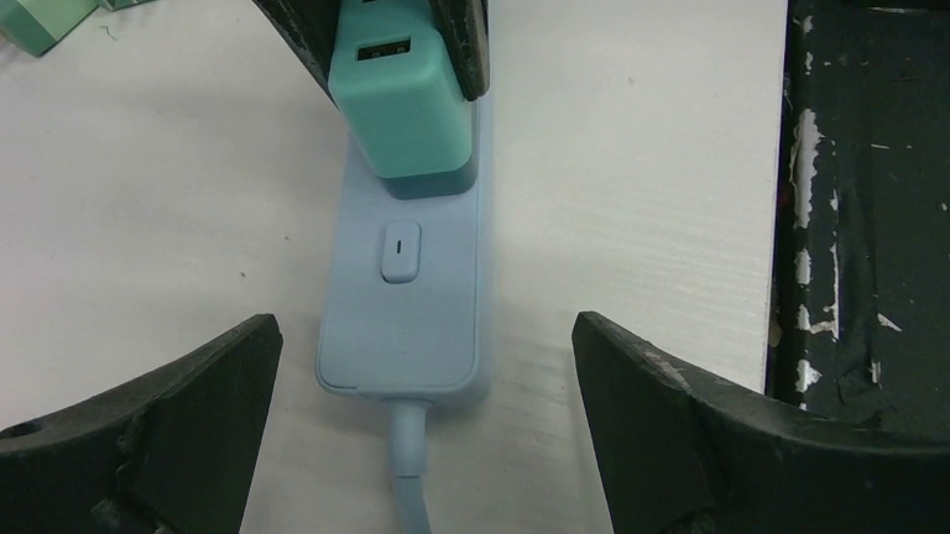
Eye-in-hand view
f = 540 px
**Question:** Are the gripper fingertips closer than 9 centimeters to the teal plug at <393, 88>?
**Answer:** yep

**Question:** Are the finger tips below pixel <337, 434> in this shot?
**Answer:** nope

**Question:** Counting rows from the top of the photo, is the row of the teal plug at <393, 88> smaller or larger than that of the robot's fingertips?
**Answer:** smaller

